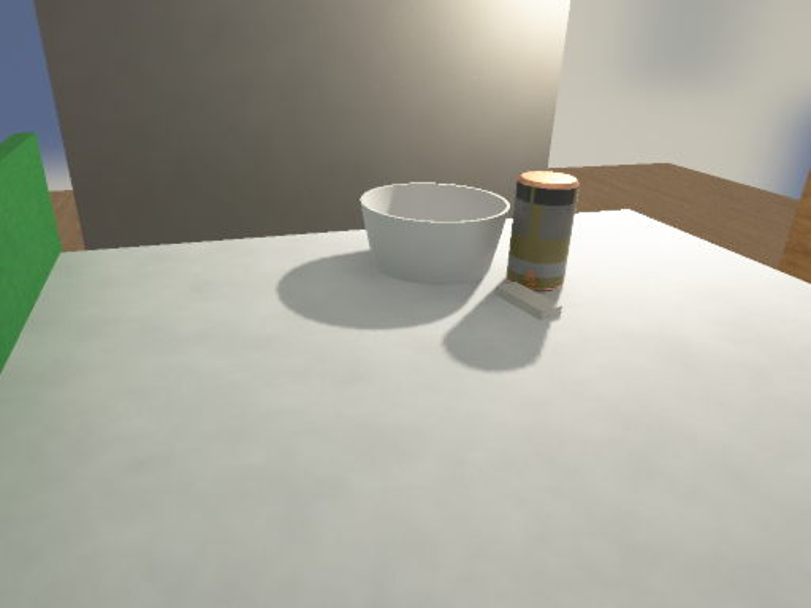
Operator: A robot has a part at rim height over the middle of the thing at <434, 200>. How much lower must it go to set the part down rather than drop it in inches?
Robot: 3.0 inches
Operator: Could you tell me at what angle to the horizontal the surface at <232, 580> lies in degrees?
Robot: 0 degrees
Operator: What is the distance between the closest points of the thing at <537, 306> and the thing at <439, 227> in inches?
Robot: 1.6 inches
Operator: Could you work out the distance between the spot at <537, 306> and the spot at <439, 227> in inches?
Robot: 5.2 inches
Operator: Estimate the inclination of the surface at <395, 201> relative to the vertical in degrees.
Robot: 11 degrees
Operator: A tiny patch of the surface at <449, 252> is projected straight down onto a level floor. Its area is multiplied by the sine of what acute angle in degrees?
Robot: 12 degrees
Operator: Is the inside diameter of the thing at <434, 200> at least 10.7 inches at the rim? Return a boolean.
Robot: false
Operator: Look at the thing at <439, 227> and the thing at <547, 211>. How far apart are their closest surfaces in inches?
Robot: 0.3 inches
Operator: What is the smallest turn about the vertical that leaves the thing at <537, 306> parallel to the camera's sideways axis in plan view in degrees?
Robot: 58 degrees
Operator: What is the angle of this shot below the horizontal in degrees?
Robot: 25 degrees
